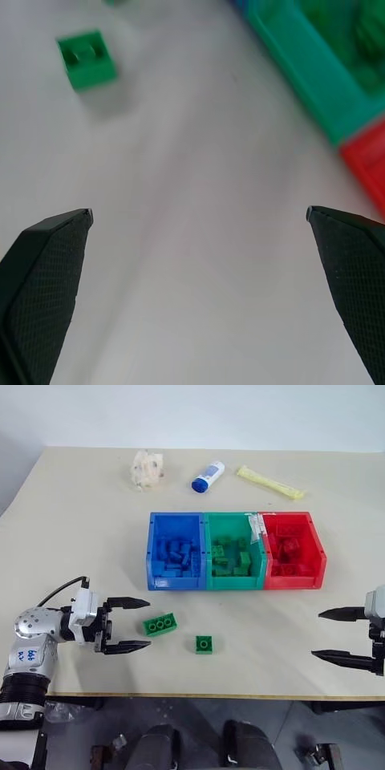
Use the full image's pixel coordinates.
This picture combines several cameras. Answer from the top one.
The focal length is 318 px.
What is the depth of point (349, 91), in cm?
18.6
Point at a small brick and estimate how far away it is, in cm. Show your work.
Pixel: (86, 61)
Opposite edges: (65, 66), (108, 52)
Span in pixels = √((108 − 65)² + (66 − 52)²) = 45 px
Real span ≈ 3.2 cm
Depth = focal length × real span ÷ span in pixels = 318 × 3.2 ÷ 45 = 22.6 cm
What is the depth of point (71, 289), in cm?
8.5
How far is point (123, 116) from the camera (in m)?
0.234
